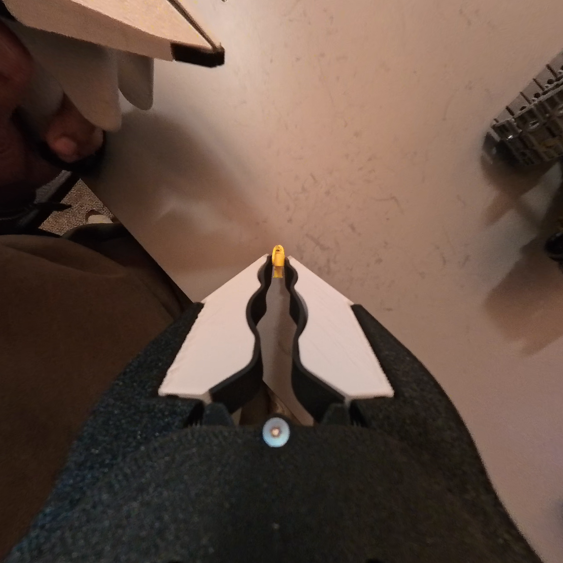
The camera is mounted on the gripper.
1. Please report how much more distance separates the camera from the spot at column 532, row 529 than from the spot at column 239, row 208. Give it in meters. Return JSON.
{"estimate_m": 0.033}
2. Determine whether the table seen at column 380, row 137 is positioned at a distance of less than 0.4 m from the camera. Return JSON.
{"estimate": true}
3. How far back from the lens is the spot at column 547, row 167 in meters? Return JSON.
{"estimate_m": 0.181}
